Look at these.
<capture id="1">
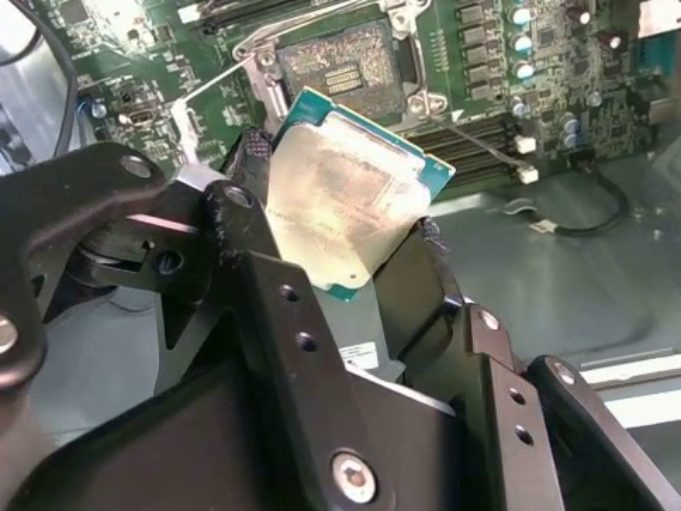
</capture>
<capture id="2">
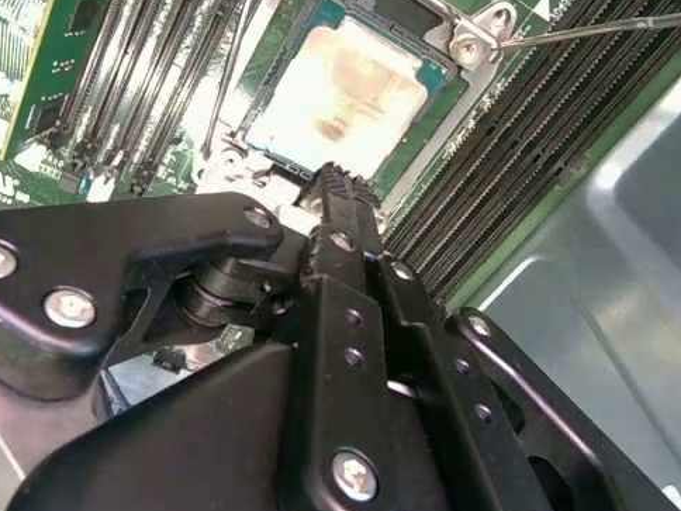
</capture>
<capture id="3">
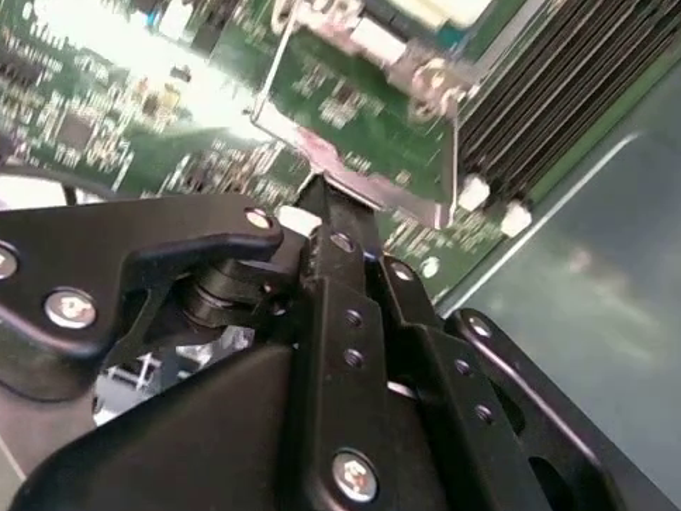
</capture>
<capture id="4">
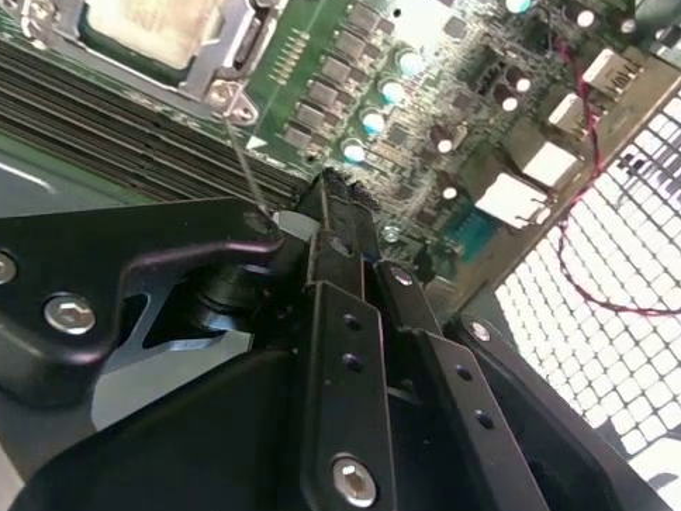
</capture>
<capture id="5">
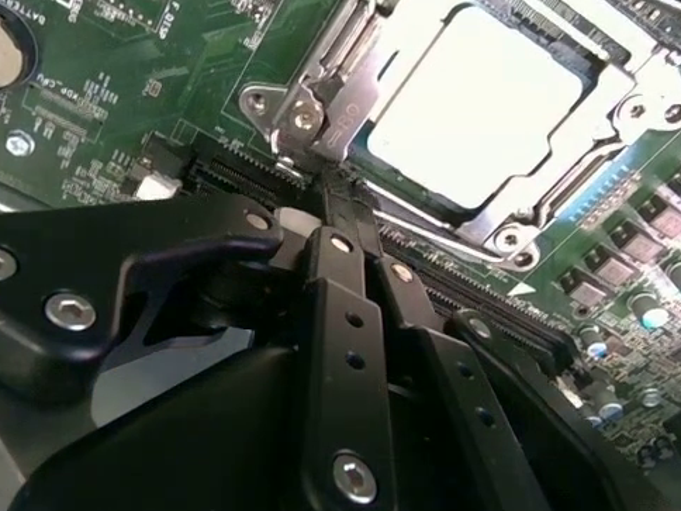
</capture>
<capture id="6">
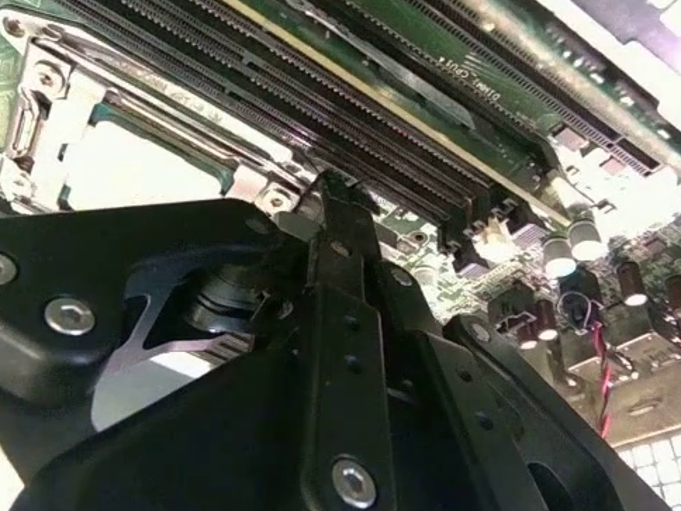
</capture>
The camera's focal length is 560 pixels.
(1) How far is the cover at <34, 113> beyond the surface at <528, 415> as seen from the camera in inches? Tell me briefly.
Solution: The cover at <34, 113> sits 1.8 inches further back.
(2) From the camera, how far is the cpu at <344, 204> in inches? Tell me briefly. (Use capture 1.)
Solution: About 5.7 inches.
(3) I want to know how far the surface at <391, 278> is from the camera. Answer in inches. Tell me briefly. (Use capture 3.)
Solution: Looks like 5.1 inches.
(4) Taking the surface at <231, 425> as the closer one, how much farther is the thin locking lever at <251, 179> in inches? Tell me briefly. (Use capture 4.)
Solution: Around 6.4 inches deeper.
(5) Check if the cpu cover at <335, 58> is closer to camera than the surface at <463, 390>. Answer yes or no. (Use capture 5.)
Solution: No.
